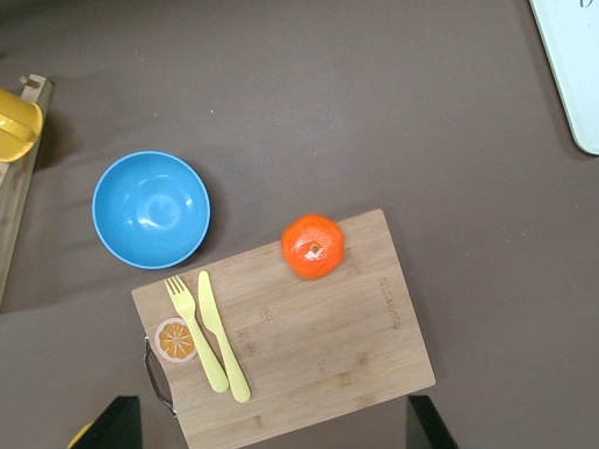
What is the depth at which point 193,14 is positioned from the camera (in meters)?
0.556

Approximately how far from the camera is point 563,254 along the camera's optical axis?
0.571 meters

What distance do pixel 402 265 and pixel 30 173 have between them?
47.9cm

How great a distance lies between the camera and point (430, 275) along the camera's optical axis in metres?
0.572

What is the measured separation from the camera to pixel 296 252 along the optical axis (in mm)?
500

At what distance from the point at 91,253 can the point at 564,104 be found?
2.045 feet

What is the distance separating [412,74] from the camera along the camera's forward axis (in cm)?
56.1

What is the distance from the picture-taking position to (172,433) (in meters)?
0.579

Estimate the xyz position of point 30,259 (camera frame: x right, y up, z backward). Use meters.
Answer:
(-0.341, -0.044, -0.567)

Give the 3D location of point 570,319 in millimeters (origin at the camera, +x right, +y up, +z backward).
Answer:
(352, -124, -575)

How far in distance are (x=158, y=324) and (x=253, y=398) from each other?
0.499 ft

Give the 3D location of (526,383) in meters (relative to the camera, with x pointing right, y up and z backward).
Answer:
(0.297, -0.209, -0.578)

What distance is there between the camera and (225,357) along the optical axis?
557 mm

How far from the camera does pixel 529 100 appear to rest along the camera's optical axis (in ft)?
1.847

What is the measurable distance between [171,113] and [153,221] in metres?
0.136

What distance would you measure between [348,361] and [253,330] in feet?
0.415

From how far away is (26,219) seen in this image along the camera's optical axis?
565 mm

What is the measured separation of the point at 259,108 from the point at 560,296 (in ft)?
1.489
